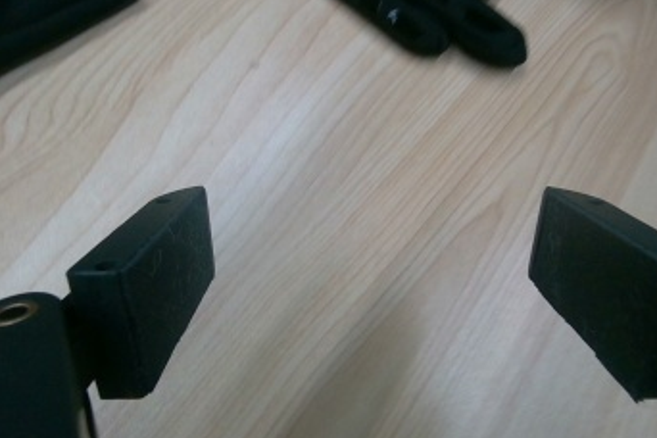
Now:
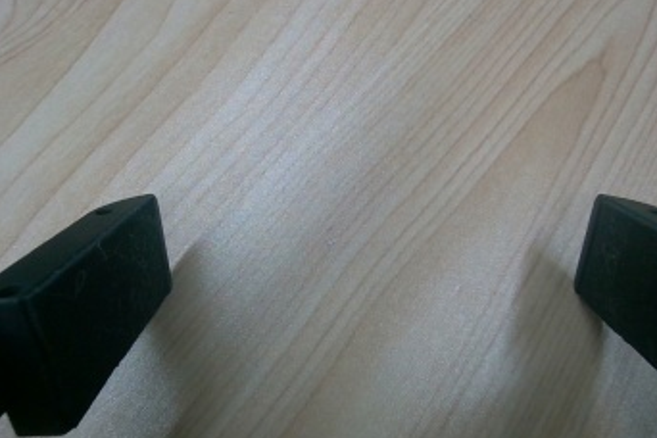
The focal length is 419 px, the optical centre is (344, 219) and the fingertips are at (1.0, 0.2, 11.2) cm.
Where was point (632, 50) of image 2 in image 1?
[523, 197]
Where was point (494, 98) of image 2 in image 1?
[415, 235]
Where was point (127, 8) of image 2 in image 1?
[125, 133]
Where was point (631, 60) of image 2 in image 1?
[522, 203]
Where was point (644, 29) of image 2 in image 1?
[534, 179]
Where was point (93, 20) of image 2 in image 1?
[96, 142]
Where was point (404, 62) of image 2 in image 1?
[347, 199]
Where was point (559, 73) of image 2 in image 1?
[467, 215]
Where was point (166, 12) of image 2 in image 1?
[158, 139]
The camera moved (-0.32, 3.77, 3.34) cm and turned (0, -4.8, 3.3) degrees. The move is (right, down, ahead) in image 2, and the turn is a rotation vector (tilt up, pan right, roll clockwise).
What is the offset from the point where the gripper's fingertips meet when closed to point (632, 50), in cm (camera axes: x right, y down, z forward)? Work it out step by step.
Same point in image 1: (523, 197)
Lens distortion: small
With the camera's turn undone = (523, 197) rotated by (0, 4.8, -3.3) degrees = (564, 184)
Disparity in y = 184 - 50 = 134 px
Pixels from centre = 184 - 219 = -35 px
Depth = (focal length · move down - pixels from centre · move ahead) / disparity = (419 · 3.77 - (-35) · 3.34) / 134 = (1579.63 - (-116.9)) / 134 = 1696.53 / 134 = 12.7 cm
Right of the camera ≈ 8.9 cm
Down from the camera ≈ -5.2 cm
Offset = (right, down, depth) - fingertips = (8.9, -5.2, 12.7) - (1.0, 0.2, 11.2) = (7.9, -5.4, 1.5) cm
If I closed now, would that point be between the fingertips? no
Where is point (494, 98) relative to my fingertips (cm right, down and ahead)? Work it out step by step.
Same point in image 1: (415, 235)
Lens distortion: small
With the camera's turn undone = (415, 235) rotated by (0, 4.8, -3.3) degrees = (453, 230)
Disparity in y = 230 - 98 = 132 px
Pixels from centre = 230 - 219 = 11 px
Depth = (focal length · move down - pixels from centre · move ahead) / disparity = (419 · 3.77 - 11 · 3.34) / 132 = (1579.63 - 36.74) / 132 = 1542.89 / 132 = 11.7 cm
Right of the camera = (x - centre x) · depth / focal length = (494 - 344) · 11.7 / 419 = 4.2 cm
Down from the camera = (y - centre y) · depth / focal length = (98 - 219) · 11.7 / 419 = -3.4 cm
Offset = (right, down, depth) - fingertips = (4.2, -3.4, 11.7) - (1.0, 0.2, 11.2) = (3.2, -3.6, 0.5) cm
If I closed now, would that point be between the fingertips? no
